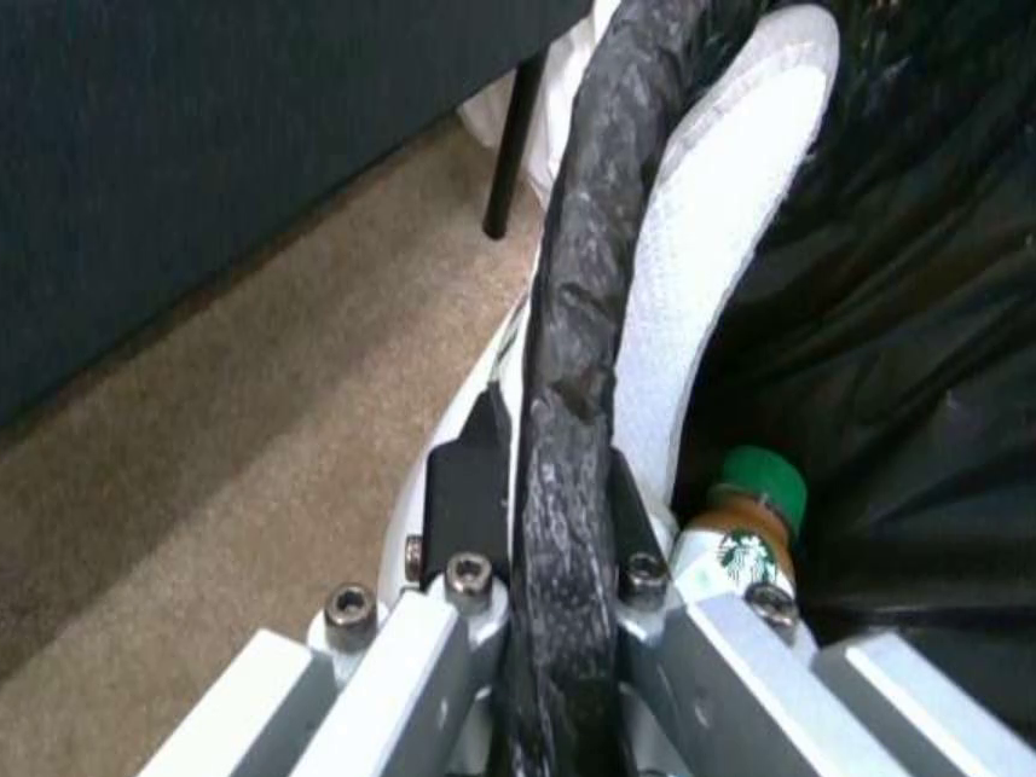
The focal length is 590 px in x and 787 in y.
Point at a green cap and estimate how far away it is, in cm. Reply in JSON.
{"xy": [754, 473], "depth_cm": 26.6}
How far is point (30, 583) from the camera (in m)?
0.405
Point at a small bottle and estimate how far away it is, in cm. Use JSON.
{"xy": [747, 529], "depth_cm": 25.0}
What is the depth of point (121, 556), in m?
0.426
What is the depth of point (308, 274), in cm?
56.6
